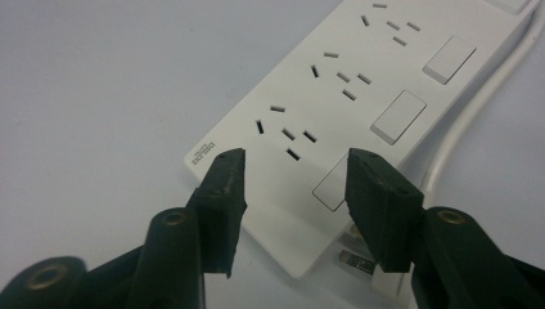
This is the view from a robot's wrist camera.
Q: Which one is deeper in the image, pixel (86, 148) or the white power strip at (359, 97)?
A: pixel (86, 148)
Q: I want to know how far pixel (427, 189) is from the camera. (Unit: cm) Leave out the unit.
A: 13.2
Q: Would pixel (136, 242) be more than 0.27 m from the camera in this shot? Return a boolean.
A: False
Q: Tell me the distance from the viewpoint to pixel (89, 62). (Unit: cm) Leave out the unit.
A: 21.0
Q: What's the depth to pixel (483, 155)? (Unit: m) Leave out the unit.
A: 0.153
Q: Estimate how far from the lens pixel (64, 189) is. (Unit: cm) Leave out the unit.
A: 18.0
